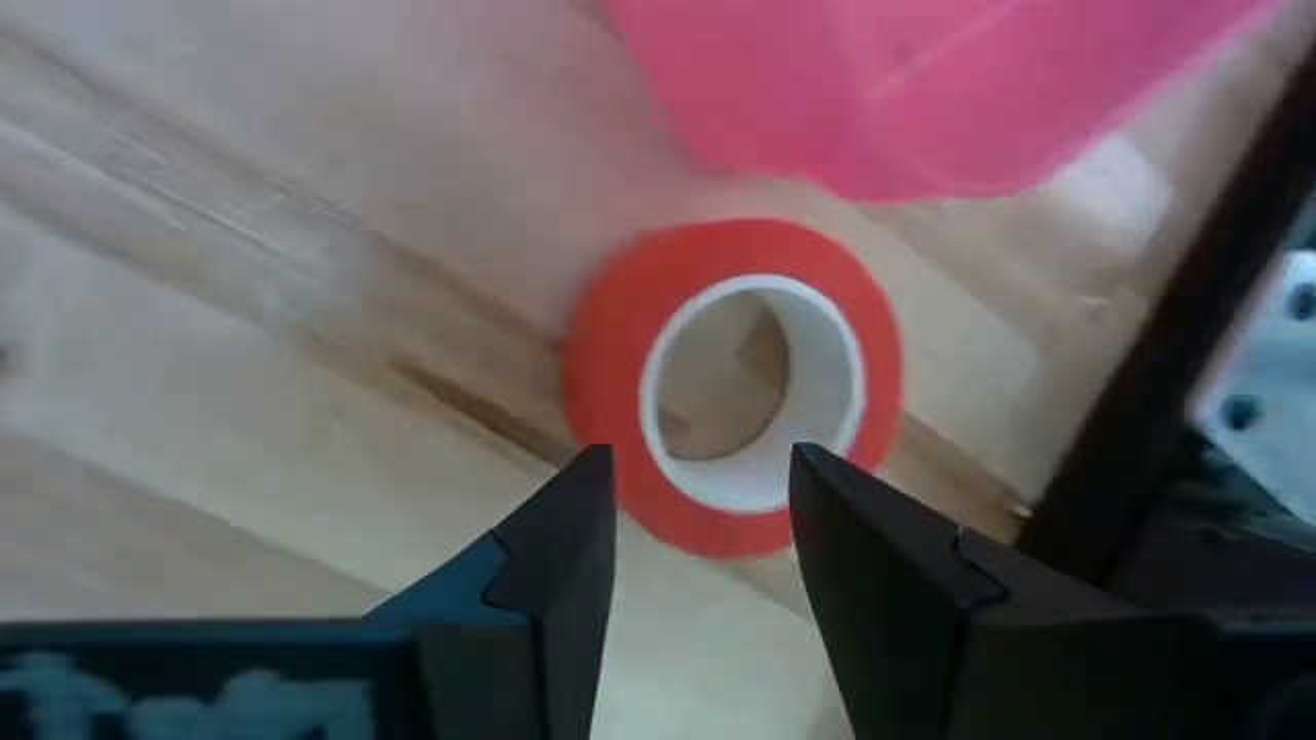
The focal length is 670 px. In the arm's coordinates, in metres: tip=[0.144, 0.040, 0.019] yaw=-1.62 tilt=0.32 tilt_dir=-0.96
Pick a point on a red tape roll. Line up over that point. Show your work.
Red tape roll: at (733, 391)
Where the gripper would land: (665, 429)
Gap right in the picture ≈ 0.016 m
Gap up in the picture ≈ 0.007 m
Picture right, in the arm's axes = (cos(yaw), sin(yaw)) = (cos(-1.62), sin(-1.62)) = (-0.049, -0.999)
Picture up, in the arm's axes = (-sin(yaw), cos(yaw)) = (0.999, -0.049)
Move = gap right · picture right + gap up · picture up = 0.016 · (-0.049, -0.999) + 0.007 · (0.999, -0.049) = (0.006, -0.016) m
Target = tip + move = (0.144, 0.040) + (0.006, -0.016) = (0.150, 0.024) m
Distance to move = √(0.006² + (-0.016)²) = 0.017 m
Lined up to begin with (within 0.02 m)? 0.017 < 0.02, so yes
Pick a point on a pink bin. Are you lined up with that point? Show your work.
Pink bin: at (928, 83)
Where the gripper would land: (665, 429)
Gap right in the picture ≈ 0.059 m
Gap up in the picture ≈ 0.073 m
Picture right, in the arm's axes = (cos(yaw), sin(yaw)) = (cos(-1.62), sin(-1.62)) = (-0.049, -0.999)
Picture up, in the arm's axes = (-sin(yaw), cos(yaw)) = (0.999, -0.049)
Move = gap right · picture right + gap up · picture up = 0.059 · (-0.049, -0.999) + 0.073 · (0.999, -0.049) = (0.070, -0.063) m
Target = tip + move = (0.144, 0.040) + (0.070, -0.063) = (0.214, -0.023) m
Distance to move = √(0.070² + (-0.063)²) = 0.094 m
Lined up (within 0.02 m)? 0.094 ≥ 0.02, so no
